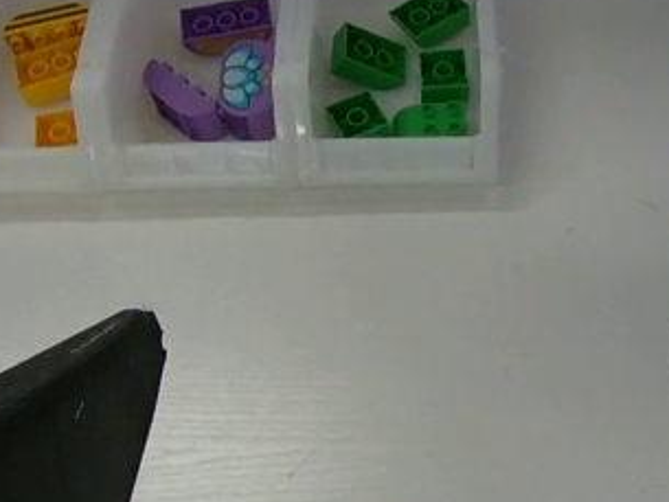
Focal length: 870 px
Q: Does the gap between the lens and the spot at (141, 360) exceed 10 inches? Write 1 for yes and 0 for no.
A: 0
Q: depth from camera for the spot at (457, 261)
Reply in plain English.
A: Depth: 20.3 inches.
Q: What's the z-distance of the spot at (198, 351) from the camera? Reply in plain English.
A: It's 20.1 inches away.
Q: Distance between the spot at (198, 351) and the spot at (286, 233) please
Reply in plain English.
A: About 3.5 inches.
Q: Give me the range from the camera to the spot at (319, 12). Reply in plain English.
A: Estimated at 21.3 inches.
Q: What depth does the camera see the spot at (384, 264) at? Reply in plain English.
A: Its depth is about 20.5 inches.
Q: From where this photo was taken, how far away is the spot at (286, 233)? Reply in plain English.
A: It's 21.2 inches away.
